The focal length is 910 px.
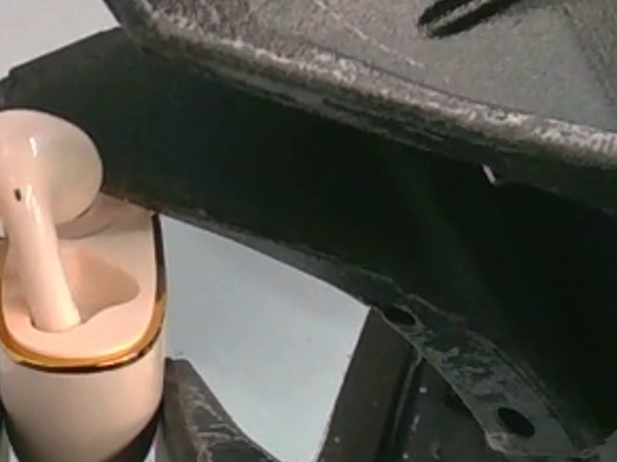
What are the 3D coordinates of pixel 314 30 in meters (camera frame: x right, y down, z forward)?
(0.000, -0.021, 0.098)

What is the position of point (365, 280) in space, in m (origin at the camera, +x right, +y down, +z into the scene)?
(0.008, 0.008, 0.151)

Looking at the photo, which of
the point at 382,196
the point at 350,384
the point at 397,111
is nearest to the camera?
the point at 397,111

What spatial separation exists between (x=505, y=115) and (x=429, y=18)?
0.044 feet

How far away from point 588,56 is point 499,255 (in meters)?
0.043

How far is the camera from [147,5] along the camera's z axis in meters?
0.090

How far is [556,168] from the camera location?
0.351 ft

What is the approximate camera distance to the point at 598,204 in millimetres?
114

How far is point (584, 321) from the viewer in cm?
16.4

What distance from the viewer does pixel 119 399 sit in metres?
0.108

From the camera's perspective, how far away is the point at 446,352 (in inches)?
6.73

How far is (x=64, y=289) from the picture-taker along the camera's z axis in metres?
0.107

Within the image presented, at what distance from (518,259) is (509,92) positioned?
0.164 ft

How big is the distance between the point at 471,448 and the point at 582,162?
33.4 cm

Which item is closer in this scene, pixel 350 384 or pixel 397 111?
pixel 397 111

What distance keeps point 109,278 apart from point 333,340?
332mm

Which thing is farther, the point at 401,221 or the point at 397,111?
the point at 401,221

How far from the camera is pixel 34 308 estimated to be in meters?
0.105

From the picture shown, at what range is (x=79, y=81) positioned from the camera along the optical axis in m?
0.117

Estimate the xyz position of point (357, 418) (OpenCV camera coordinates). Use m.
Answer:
(0.020, 0.085, 0.425)

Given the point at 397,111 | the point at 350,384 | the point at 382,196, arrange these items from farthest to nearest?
1. the point at 350,384
2. the point at 382,196
3. the point at 397,111

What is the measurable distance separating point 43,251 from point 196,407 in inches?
1.16
